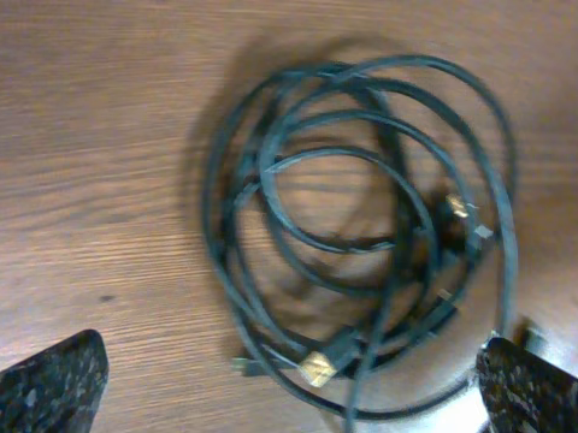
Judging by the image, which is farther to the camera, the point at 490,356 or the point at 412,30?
the point at 412,30

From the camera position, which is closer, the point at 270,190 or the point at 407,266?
the point at 270,190

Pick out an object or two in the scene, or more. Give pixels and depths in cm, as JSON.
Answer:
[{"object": "gold-tipped plug", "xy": [319, 368], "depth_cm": 21.1}, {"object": "coil", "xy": [222, 241], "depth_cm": 21.4}]

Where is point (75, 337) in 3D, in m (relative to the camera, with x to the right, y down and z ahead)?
(-0.046, 0.026, 0.085)

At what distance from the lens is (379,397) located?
237 millimetres

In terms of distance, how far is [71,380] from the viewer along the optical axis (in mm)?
81

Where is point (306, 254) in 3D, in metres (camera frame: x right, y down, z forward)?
(0.010, 0.022, 0.225)

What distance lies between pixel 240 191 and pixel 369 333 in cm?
11.3

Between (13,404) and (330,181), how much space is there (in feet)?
0.599

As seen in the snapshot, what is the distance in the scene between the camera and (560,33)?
0.256 meters

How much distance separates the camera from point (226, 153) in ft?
0.701

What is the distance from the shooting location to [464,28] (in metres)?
0.241

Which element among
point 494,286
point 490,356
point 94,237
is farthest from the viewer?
point 494,286

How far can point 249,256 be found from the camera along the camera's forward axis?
0.218 metres

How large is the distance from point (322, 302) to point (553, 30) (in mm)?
238

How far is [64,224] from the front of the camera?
0.198 meters

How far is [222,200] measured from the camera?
0.214 m
